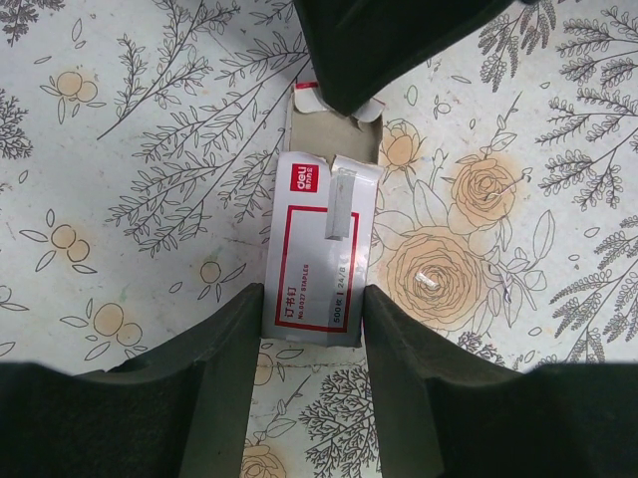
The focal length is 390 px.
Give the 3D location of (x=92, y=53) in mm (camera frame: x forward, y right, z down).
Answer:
(153, -91, -76)

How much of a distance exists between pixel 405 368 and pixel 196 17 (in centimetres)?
15.6

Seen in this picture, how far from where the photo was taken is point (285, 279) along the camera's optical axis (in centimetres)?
13.5

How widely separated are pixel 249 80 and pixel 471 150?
94 millimetres

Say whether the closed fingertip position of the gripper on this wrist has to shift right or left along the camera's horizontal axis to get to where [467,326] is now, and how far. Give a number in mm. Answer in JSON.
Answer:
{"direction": "right", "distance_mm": 62}

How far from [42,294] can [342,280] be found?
0.116m

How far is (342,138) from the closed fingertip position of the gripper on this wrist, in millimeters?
61

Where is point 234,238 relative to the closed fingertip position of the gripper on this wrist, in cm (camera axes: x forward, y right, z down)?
(0.3, -3.0, -2.1)

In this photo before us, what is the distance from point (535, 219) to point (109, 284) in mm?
172

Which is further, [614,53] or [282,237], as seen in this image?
[614,53]

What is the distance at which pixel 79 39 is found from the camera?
153mm

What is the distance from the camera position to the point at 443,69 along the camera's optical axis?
159 millimetres

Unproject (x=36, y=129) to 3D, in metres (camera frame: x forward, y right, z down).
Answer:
(0.151, -0.112, -0.045)

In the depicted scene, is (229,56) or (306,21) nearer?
(306,21)

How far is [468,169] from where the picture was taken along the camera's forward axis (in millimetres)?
157

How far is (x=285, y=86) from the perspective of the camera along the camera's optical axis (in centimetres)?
15.6

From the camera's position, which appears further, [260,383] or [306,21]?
[260,383]

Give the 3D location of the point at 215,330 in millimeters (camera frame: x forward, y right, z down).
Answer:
(98, -27, 22)

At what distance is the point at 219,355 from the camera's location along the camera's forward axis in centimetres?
8.5

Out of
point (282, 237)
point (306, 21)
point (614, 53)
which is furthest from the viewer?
point (614, 53)

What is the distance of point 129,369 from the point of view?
0.071 m

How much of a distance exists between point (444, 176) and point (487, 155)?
21mm

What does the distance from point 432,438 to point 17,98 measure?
0.186 meters

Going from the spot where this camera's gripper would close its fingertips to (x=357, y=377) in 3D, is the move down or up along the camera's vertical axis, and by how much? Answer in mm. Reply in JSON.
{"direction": "down", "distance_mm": 34}

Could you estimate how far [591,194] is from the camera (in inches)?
6.26

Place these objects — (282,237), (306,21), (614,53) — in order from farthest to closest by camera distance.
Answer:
(614,53), (282,237), (306,21)

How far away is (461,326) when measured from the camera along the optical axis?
6.07 inches
